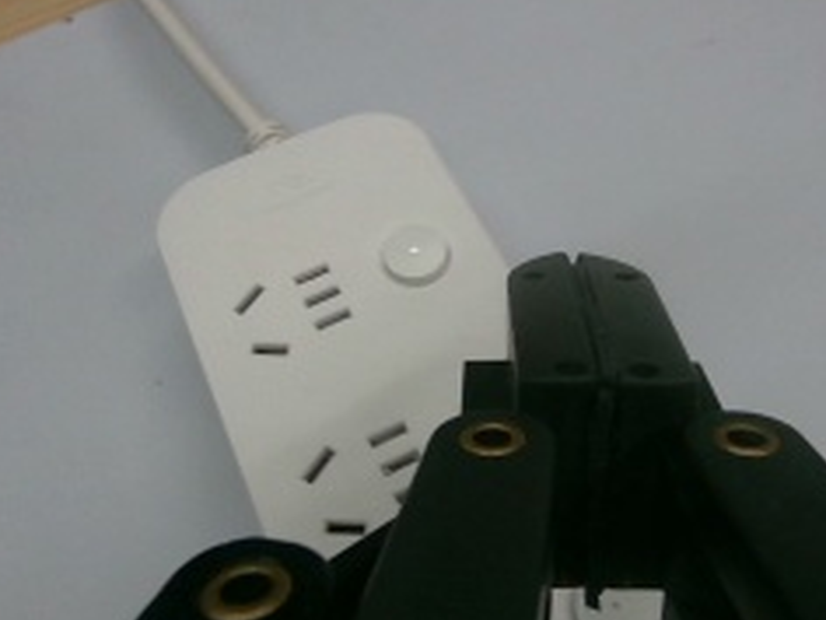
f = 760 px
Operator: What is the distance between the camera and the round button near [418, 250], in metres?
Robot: The round button near [418, 250] appears at a camera distance of 0.166 m.
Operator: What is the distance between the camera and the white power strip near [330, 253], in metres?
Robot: The white power strip near [330, 253] appears at a camera distance of 0.168 m.
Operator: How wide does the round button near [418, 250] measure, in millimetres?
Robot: The round button near [418, 250] measures 15 mm across.
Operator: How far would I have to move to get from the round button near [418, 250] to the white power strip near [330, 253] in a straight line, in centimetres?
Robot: The segment joining the round button near [418, 250] and the white power strip near [330, 253] has a length of 2.0 cm.
